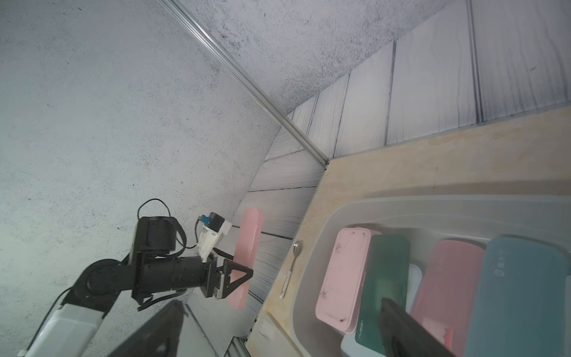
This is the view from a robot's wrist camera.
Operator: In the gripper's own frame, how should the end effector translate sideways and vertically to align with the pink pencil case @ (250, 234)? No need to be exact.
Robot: 3 inches to the left; 9 inches down.
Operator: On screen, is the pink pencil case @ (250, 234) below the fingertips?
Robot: No.
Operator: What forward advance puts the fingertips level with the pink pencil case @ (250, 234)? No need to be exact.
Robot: About 12 inches.
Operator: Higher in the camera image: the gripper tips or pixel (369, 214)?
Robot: Pixel (369, 214).
